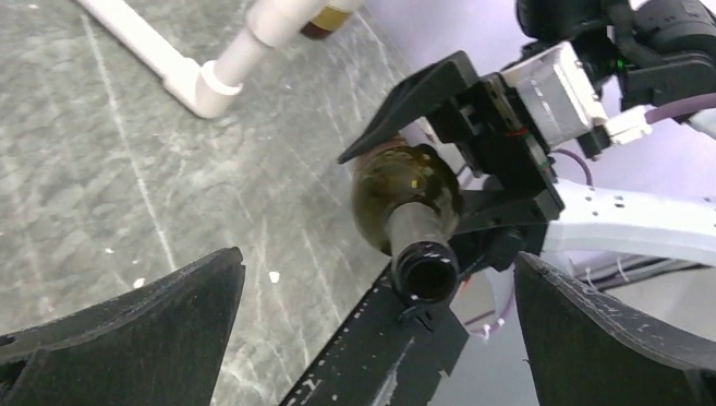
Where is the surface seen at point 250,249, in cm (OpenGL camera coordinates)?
(-8.9, -3.9, -40.0)

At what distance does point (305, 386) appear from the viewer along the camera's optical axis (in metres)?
0.377

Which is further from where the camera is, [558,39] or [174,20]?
[174,20]

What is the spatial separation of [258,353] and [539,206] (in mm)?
234

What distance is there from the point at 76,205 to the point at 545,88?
0.305 metres

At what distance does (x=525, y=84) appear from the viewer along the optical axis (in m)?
0.238

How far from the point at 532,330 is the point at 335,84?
0.486m

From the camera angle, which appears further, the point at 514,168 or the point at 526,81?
the point at 514,168

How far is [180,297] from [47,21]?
0.363 m

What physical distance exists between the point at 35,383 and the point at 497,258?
444mm

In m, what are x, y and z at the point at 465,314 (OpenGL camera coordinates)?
(0.127, -0.131, -0.542)

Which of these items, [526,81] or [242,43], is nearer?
[526,81]

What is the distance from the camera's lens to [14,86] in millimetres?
338

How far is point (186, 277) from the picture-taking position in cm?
11.6

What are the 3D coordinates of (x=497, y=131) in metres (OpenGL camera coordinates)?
(0.095, 0.049, -0.314)

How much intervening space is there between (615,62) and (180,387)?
0.337 m

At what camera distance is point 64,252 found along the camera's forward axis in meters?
0.313

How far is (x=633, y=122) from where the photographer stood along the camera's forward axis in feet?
0.756

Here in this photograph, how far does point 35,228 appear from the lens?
0.309 metres

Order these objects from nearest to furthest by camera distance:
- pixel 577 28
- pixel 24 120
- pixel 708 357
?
pixel 708 357, pixel 577 28, pixel 24 120

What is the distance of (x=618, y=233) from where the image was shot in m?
0.429

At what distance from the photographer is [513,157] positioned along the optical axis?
0.305 m

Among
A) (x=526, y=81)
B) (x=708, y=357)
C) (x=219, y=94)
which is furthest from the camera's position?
(x=219, y=94)
